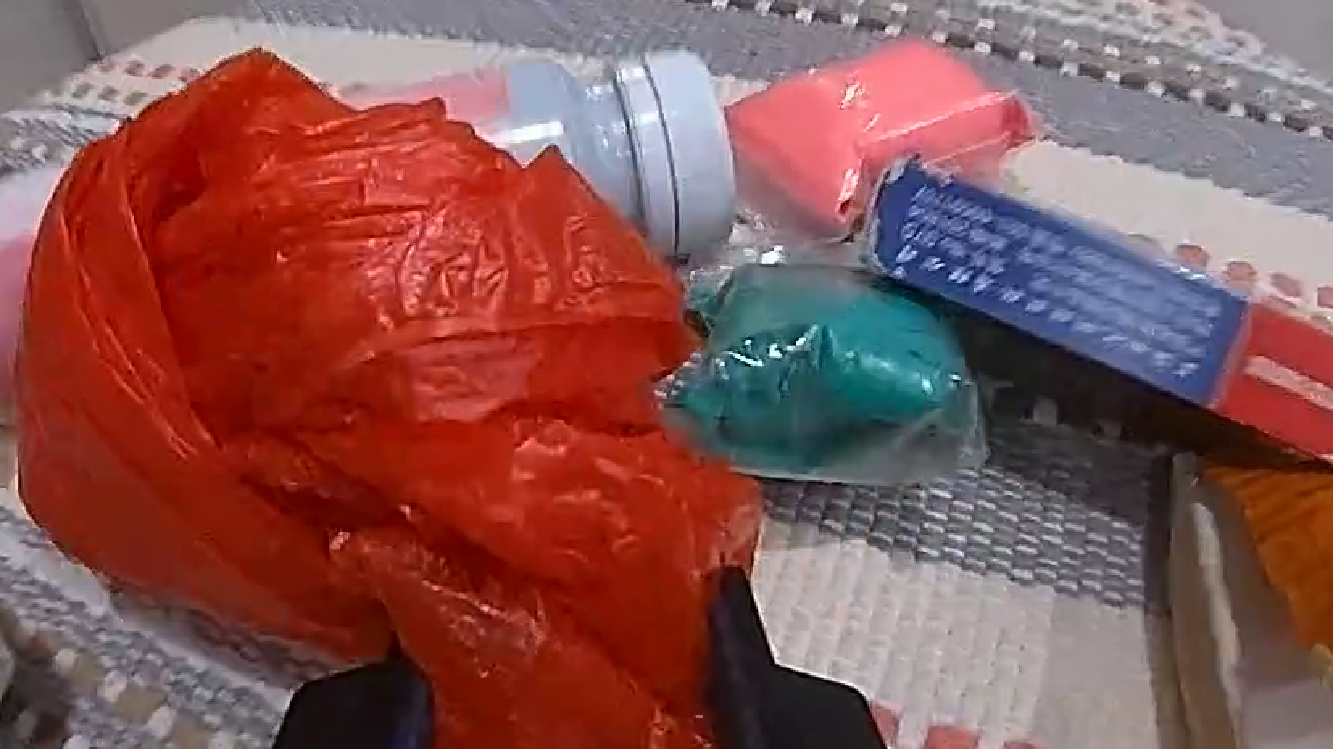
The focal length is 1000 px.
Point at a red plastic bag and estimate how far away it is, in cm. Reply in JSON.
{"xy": [340, 368], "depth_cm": 9.6}
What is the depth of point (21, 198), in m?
0.167
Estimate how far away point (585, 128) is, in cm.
16.7
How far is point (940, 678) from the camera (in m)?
0.146
